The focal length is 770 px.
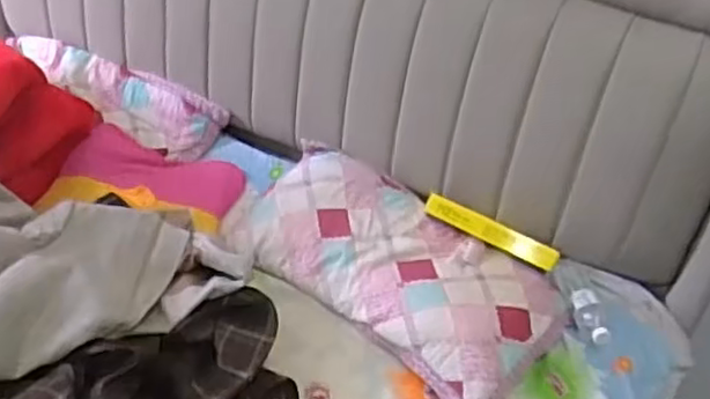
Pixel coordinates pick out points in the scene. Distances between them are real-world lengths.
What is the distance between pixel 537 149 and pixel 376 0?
17.14 inches

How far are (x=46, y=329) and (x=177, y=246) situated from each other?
0.285 m

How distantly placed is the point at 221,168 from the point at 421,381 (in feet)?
2.313

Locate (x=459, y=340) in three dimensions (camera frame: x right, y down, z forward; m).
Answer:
(0.180, 0.244, 1.342)

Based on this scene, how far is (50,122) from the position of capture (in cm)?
156.4

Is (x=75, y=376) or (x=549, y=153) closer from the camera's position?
(x=75, y=376)

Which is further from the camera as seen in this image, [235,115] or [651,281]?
[235,115]

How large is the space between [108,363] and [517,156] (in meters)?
0.882

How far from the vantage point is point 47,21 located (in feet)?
6.452

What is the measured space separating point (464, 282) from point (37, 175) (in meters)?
0.909

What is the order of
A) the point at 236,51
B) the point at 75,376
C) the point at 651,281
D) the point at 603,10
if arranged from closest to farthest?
the point at 75,376 → the point at 603,10 → the point at 651,281 → the point at 236,51

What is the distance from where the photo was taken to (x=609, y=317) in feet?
5.150

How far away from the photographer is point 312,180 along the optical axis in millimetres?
1631

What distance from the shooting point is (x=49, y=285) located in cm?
121.5

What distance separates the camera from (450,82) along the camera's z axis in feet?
5.075

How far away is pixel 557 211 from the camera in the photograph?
5.214 ft

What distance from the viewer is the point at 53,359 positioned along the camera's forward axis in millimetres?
1184

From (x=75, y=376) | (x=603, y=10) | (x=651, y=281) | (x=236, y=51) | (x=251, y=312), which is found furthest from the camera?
(x=236, y=51)

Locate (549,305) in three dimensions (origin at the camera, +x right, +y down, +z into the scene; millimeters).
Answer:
(360, 197, 1451)

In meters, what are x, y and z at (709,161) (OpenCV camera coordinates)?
(0.637, -0.068, 1.436)

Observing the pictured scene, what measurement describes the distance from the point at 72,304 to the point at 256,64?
0.738 m

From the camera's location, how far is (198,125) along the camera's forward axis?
5.983ft

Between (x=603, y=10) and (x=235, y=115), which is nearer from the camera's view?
(x=603, y=10)
